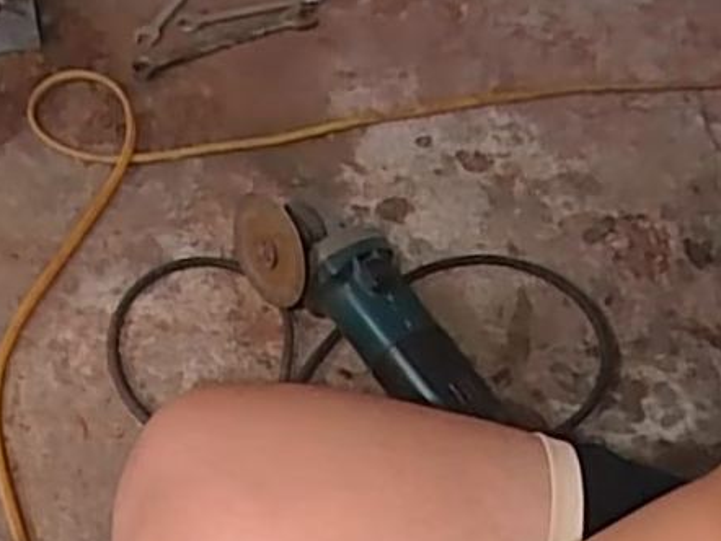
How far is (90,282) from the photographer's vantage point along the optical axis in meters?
0.781

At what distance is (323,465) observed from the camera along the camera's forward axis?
0.508 m

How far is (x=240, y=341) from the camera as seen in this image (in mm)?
777

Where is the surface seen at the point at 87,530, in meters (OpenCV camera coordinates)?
(-0.201, 0.192, 0.671)

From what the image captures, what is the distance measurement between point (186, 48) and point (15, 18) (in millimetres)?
170

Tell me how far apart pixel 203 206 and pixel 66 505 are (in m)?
0.292

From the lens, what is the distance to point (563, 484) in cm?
50.4

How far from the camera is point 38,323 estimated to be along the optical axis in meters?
0.753

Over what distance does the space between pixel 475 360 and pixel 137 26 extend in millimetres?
462

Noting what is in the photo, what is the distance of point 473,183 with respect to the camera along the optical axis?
0.885 m

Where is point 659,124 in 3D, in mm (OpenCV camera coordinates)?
(267, -131, 939)

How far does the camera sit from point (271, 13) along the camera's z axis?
0.964 meters

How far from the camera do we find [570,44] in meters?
0.983

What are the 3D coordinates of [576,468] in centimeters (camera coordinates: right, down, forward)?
(11.0, 10.5, 51.6)

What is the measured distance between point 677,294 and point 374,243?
266 mm

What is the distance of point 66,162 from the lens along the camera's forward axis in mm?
836

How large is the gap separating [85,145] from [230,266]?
0.180 m
